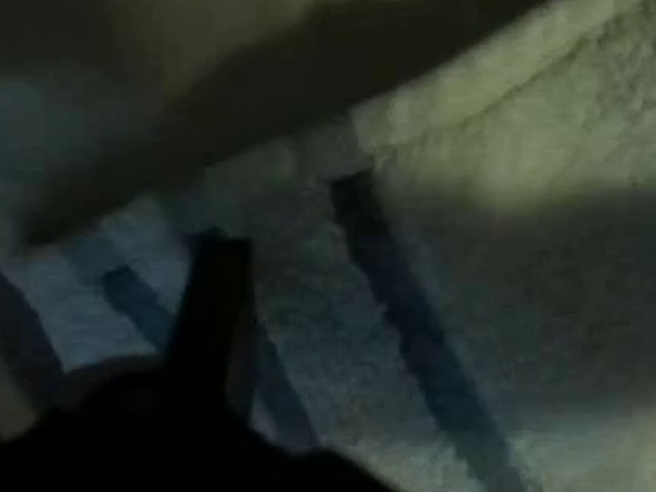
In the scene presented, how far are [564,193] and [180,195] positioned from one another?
0.176ft

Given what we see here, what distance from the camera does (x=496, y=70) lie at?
0.160m

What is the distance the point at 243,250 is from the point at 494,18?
5.0 centimetres

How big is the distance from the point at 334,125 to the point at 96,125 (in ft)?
0.140

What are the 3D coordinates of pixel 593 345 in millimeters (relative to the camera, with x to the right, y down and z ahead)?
(37, 14, 167)

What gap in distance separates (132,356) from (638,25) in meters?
0.089

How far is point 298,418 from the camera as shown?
17.0 cm

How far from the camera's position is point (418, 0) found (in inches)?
6.97

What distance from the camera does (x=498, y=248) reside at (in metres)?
0.162

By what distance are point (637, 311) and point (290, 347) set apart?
0.049 metres

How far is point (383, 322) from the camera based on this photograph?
0.162 meters

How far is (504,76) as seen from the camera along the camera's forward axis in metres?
0.161

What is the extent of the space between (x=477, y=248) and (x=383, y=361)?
0.066 ft

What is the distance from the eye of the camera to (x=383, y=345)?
6.43 inches

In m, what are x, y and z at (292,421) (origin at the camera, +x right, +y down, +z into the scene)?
(-0.005, 0.024, 0.170)

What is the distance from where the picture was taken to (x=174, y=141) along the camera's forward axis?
0.177 m

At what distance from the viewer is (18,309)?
0.230m

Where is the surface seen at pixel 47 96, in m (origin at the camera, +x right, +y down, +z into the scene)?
(-0.043, -0.023, 0.184)
